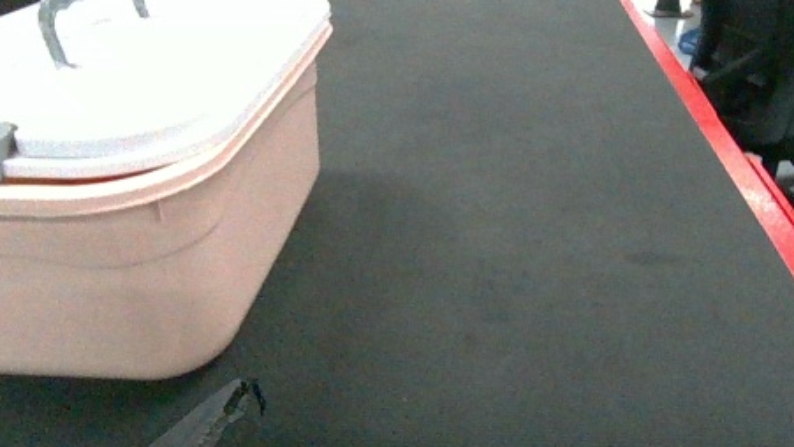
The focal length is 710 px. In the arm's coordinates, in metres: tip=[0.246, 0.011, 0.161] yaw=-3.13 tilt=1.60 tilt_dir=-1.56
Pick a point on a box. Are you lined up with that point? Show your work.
Box: at (94, 261)
Spot straight below the gripper: below the picture
Gap right in the picture ~ -0.200 m
Gap up in the picture ~ 0.214 m
Picture right, in the arm's axes = (cos(yaw), sin(yaw)) = (cos(-3.13), sin(-3.13)) = (-1.000, -0.012)
Picture up, in the arm's axes = (-sin(yaw), cos(yaw)) = (0.012, -1.000)
Move = gap right * picture right + gap up * picture up = -0.200 * (-1.000, -0.012) + 0.214 * (0.012, -1.000) = (0.203, -0.212) m
Target = tip + move = (0.246, 0.011) + (0.203, -0.212) = (0.449, -0.201) m
Distance to move = sqrt(0.203**2 + (-0.212)**2) = 0.294 m
Lined up (within 0.02 m)? 0.294 >= 0.02, so no
